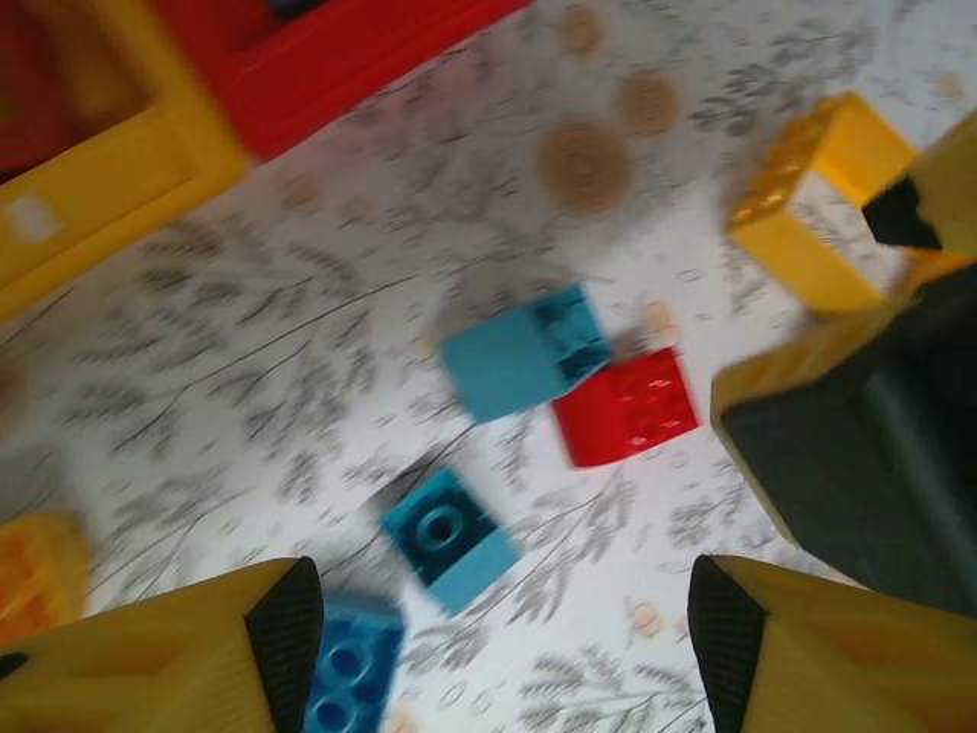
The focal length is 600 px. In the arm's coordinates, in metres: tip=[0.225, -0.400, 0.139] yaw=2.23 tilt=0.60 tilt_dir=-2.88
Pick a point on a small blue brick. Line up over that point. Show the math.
Small blue brick: pixel (446, 535)
Where the gripper would land: (419, 502)
Gap right in the picture ≈ 0.008 m
Gap up in the picture ≈ -0.010 m
Picture right, in the arm's axes = (cos(yaw), sin(yaw)) = (cos(2.23), sin(2.23)) = (-0.612, 0.790)
Picture up, in the arm's axes = (-sin(yaw), cos(yaw)) = (-0.790, -0.612)
Move = gap right * picture right + gap up * picture up = 0.008 * (-0.612, 0.790) + (-0.010) * (-0.790, -0.612) = (0.003, 0.012) m
Target = tip + move = (0.225, -0.400) + (0.003, 0.012) = (0.228, -0.388) m
Length of the move = sqrt(0.003^2 + 0.012^2) = 0.012 m
Lined up before moving (within 0.02 m)? 0.012 < 0.02, so yes
